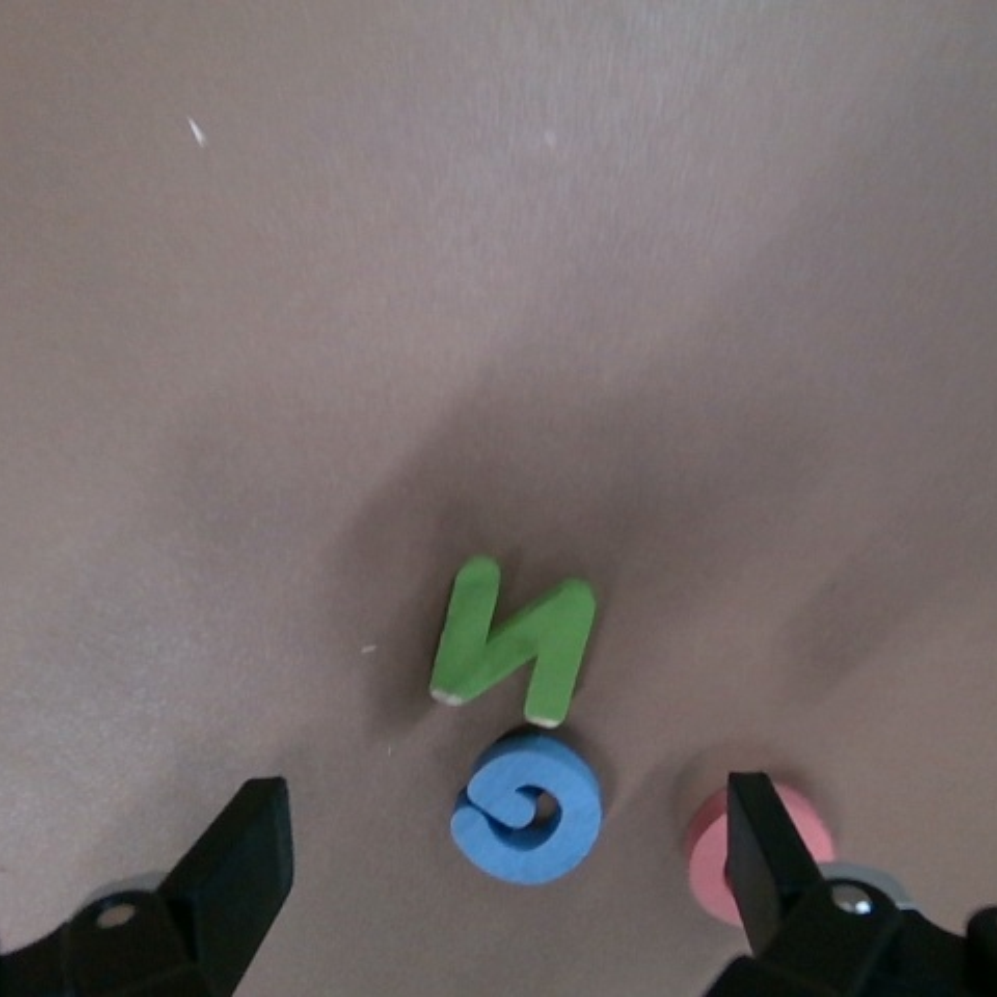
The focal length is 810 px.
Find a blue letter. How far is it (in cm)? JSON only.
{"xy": [526, 804], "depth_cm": 17.4}
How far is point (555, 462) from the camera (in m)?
0.17
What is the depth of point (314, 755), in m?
0.18
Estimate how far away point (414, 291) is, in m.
0.16
